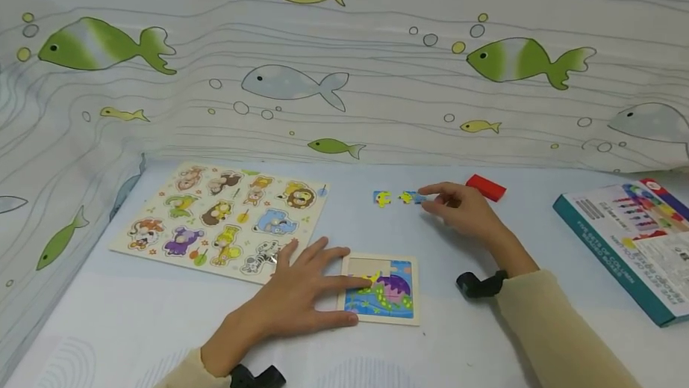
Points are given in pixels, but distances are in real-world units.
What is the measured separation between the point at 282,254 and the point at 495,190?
384 mm

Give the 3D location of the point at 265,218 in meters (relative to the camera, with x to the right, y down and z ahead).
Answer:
(-0.127, 0.044, 0.566)

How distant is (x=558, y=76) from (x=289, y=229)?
48.0 centimetres

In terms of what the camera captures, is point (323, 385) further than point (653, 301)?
No

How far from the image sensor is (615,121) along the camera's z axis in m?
0.573

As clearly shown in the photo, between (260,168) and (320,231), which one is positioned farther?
(260,168)

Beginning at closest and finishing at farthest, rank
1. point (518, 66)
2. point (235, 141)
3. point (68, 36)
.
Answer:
point (68, 36) < point (518, 66) < point (235, 141)

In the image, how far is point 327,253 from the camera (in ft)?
1.619

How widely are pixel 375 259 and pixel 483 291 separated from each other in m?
0.151

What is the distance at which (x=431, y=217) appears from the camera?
57.1 cm

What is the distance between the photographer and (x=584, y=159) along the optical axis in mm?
632

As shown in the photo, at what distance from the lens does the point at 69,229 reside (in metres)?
0.468

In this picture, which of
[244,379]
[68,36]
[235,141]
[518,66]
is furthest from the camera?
[235,141]

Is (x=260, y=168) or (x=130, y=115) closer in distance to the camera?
(x=130, y=115)

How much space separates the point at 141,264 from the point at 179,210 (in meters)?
0.110

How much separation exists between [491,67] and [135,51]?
50.2 cm

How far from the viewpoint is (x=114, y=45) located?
0.461m

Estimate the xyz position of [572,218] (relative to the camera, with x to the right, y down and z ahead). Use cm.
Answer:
(35.9, 4.3, 55.8)

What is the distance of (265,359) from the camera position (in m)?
0.415

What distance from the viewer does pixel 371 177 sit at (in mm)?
643

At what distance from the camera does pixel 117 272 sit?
50.2 cm

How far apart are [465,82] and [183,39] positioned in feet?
1.352

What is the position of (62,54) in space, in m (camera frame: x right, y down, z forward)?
(-0.354, -0.195, 0.430)
